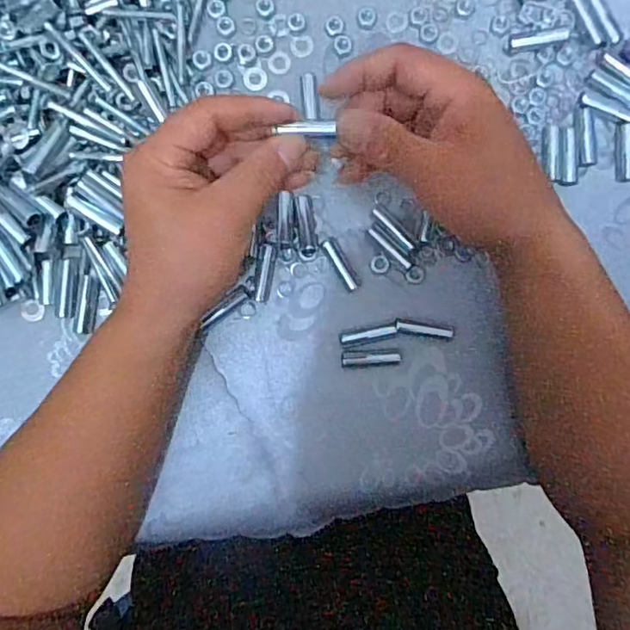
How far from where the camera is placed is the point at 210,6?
0.398 metres

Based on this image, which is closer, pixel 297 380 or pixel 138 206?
pixel 138 206

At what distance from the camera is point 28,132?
1.235 ft

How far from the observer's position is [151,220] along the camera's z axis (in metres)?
0.292

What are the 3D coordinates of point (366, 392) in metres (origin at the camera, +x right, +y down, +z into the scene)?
(0.035, 0.053, 0.393)

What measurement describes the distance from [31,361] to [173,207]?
0.577 ft

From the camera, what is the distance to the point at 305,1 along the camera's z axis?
40.4 cm

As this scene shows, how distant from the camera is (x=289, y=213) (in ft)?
1.267

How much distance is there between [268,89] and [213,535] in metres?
0.312

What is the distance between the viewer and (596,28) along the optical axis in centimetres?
40.2

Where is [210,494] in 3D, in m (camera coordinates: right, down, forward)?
(-0.071, 0.121, 0.387)

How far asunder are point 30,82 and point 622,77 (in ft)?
1.323

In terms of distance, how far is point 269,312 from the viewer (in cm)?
39.1

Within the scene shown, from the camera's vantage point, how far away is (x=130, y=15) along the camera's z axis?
1.278 ft

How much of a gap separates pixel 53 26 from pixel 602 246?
39.6cm

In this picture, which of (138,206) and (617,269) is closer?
(138,206)

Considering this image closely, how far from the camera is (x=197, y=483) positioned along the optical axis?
0.387 m

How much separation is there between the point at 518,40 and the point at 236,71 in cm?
19.9

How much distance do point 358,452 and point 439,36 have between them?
0.977ft

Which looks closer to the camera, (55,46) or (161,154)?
(161,154)

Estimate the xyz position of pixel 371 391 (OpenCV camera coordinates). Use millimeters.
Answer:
(39, 52, 393)
